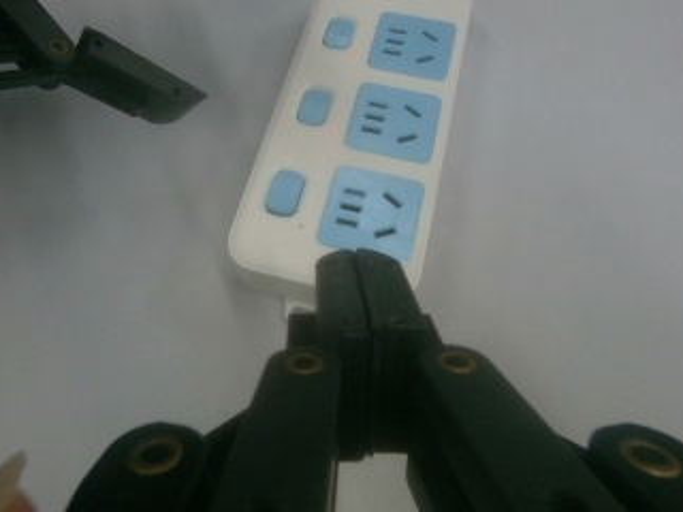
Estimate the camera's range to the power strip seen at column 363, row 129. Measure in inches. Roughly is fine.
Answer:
7
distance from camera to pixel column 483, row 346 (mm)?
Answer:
185
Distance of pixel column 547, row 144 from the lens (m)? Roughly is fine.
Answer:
0.22
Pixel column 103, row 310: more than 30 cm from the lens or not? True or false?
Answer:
False
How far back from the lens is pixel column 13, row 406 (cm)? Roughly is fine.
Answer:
17
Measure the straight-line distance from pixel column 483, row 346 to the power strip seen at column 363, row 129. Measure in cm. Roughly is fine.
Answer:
10
